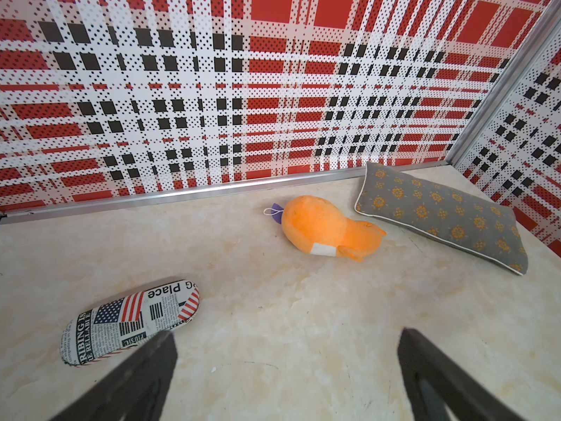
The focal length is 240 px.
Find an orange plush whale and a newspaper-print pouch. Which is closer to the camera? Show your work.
Orange plush whale: pixel (318, 230), depth ≈ 40.2 cm
Newspaper-print pouch: pixel (119, 325), depth ≈ 30.6 cm
Depths: 30.6 < 40.2
Closer to the camera: newspaper-print pouch
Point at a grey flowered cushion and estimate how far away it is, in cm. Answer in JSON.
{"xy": [444, 214], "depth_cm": 51.9}
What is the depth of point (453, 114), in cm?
70.2
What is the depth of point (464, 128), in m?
0.75
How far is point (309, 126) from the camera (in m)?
0.58
